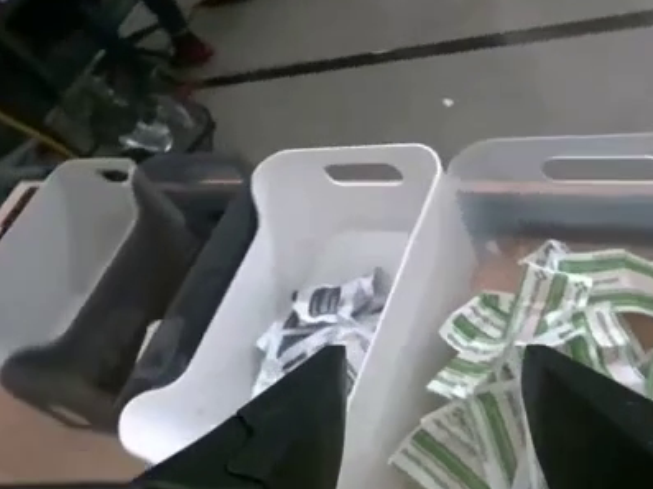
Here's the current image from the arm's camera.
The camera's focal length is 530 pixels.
Question: Determine how far the end effector tips are from the white bin at <333, 307>. (in centimeters)
Answer: Approx. 22.5 cm

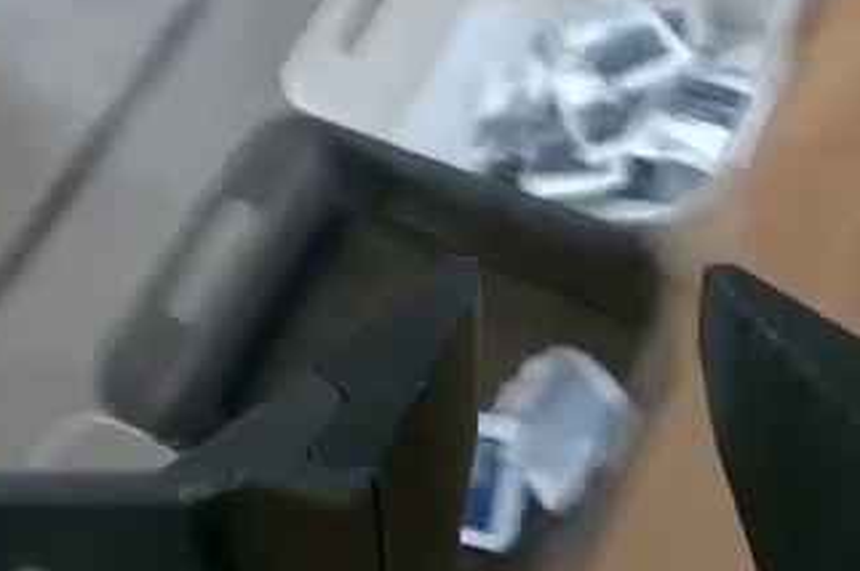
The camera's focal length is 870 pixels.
Question: Determine how far the end effector tips are from the dark bin at <244, 305>. (in centimeters)
Answer: Approx. 31.4 cm

